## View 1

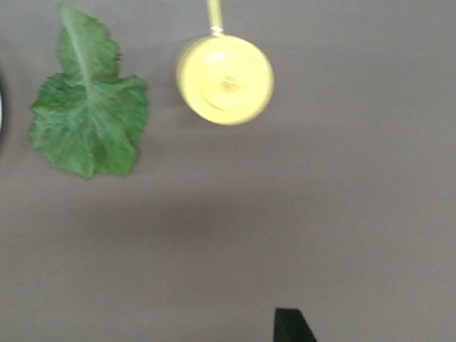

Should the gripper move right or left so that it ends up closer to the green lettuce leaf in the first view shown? Left
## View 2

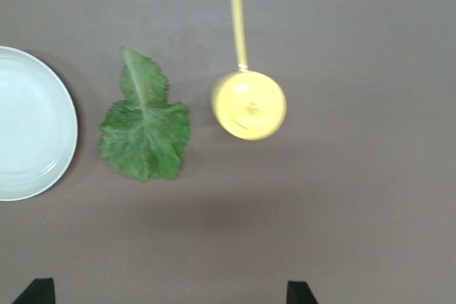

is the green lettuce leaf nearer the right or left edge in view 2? Left
